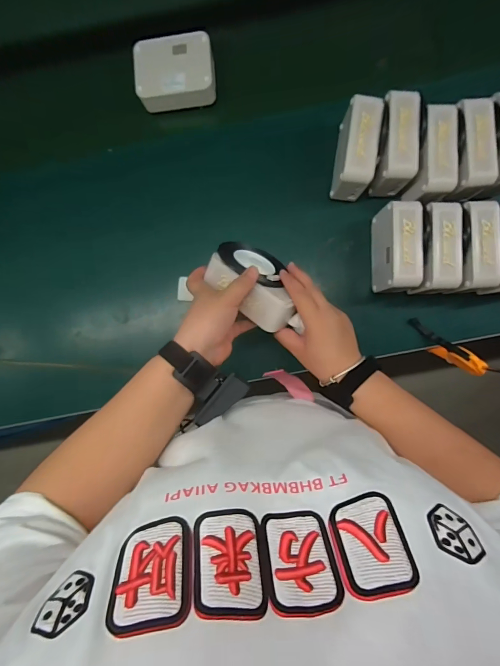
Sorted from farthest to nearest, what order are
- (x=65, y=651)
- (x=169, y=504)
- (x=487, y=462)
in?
(x=487, y=462)
(x=169, y=504)
(x=65, y=651)

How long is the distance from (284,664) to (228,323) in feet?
0.968

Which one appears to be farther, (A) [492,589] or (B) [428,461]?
(B) [428,461]

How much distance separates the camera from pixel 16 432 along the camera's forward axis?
1079 millimetres

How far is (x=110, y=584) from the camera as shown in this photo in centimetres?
19.1

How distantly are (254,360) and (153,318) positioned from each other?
0.221 m

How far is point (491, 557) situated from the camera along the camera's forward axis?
0.205 m

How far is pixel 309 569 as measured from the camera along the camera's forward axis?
205 millimetres

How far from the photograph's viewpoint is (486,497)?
0.336 metres

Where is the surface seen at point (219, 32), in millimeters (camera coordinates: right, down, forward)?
(-52, -508, 612)

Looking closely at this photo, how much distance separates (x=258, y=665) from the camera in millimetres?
161

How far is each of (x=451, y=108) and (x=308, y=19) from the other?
0.294 meters

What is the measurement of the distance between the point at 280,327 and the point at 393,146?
1.021 ft

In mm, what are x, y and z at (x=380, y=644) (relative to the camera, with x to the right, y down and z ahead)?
(61, 145, 169)

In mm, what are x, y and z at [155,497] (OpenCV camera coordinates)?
(-62, 108, 237)

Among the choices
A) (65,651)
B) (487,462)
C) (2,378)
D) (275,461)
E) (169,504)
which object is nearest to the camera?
(65,651)

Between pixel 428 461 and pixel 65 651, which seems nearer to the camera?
pixel 65 651

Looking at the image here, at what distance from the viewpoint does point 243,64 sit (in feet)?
2.080

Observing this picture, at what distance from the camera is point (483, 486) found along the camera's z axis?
0.341m

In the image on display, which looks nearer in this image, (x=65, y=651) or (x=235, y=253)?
(x=65, y=651)

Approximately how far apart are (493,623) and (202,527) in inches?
6.03

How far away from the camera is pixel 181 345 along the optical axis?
38.0 centimetres

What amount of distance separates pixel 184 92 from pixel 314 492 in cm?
62.4
